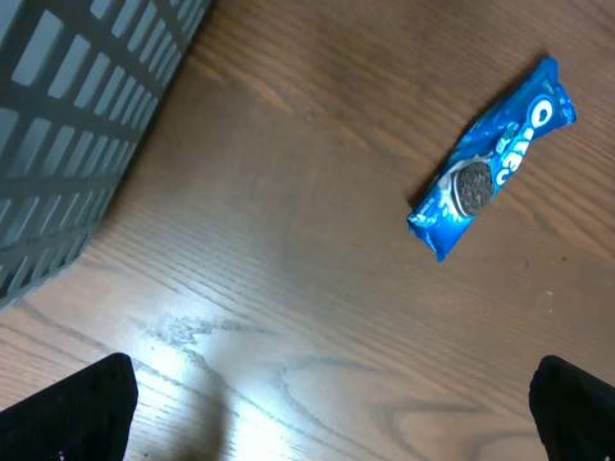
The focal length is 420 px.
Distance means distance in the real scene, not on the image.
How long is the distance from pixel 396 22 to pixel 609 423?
14.22 inches

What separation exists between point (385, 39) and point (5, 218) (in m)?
0.31

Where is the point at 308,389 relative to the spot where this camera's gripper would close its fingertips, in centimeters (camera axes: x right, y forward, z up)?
(-0.3, 28.6, -11.2)

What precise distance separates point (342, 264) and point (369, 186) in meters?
0.07

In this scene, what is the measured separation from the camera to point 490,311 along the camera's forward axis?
386 mm

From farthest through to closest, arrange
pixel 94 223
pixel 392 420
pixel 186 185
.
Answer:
pixel 392 420, pixel 186 185, pixel 94 223

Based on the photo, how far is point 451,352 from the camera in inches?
15.22

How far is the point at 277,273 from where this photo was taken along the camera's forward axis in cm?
37.0

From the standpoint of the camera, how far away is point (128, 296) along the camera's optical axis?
364mm

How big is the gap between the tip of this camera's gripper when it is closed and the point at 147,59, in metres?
0.25

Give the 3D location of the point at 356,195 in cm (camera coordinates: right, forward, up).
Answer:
(4.4, 36.8, 3.1)

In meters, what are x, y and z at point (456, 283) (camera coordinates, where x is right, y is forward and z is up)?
(0.140, 0.381, -0.050)

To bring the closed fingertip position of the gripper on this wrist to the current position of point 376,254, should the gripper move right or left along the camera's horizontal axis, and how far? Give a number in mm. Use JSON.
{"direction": "right", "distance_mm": 58}

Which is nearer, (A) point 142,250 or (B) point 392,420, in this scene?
(A) point 142,250

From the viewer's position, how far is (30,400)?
7.5cm

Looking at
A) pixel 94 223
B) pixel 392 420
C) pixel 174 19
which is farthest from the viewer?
pixel 392 420

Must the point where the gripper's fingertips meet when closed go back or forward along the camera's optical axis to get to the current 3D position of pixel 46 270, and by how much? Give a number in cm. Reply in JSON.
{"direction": "forward", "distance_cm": 18.6}

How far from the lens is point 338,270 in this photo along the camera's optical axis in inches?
14.71

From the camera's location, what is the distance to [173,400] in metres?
0.37

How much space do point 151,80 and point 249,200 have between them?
0.12 meters

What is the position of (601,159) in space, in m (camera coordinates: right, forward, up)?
(0.281, 0.380, 0.068)

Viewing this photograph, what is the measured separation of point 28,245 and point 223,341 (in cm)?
18.5

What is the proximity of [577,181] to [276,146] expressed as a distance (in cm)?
28.5

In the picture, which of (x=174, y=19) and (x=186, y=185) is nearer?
(x=174, y=19)

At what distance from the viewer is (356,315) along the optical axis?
14.88 inches

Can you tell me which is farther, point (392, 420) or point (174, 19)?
point (392, 420)

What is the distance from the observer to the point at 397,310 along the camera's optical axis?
38.0cm
